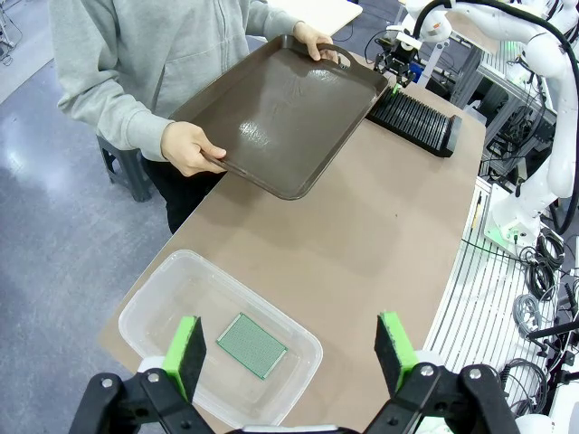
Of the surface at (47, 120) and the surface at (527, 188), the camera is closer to the surface at (527, 188).
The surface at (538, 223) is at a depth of 0.9 m.
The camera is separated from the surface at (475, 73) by 1.6 m.
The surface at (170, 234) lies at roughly 1.6 m from the camera.
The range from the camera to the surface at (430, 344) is 0.8 m.
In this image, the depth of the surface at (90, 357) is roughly 1.3 m.
